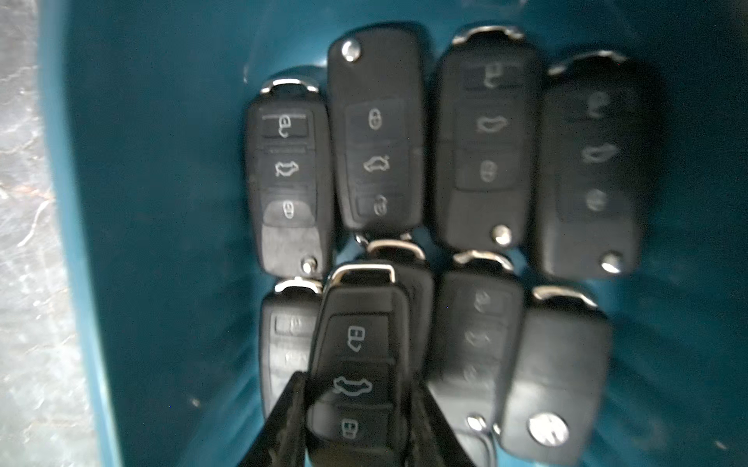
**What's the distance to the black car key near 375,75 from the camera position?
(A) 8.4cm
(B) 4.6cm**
(A) 8.4cm

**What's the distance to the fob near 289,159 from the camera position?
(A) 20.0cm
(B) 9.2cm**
(B) 9.2cm

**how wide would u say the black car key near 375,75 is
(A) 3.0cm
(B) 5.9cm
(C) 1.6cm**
(A) 3.0cm

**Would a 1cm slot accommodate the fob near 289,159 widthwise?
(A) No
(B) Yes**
(A) No

